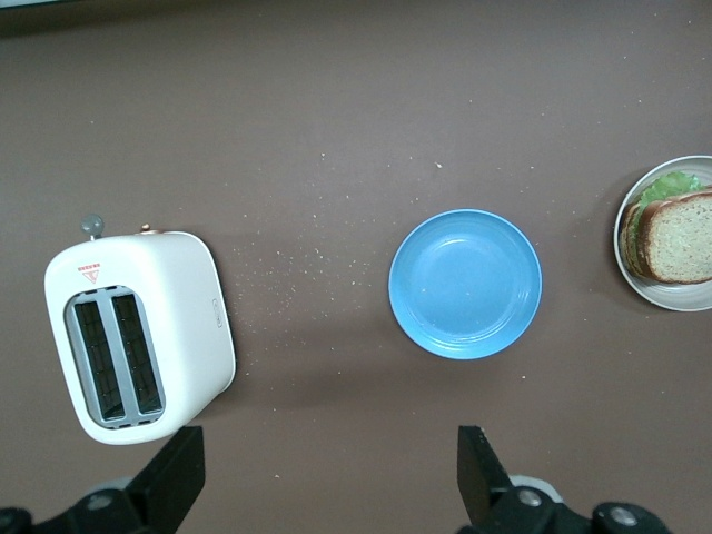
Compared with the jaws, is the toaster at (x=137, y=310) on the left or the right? left
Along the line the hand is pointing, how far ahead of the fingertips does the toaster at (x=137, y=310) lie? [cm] 29.2
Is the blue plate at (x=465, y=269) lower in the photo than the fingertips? no
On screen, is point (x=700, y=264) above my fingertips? yes
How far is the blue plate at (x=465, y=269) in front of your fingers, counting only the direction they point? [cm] 41.6
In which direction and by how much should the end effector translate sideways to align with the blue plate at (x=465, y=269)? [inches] 5.9 right
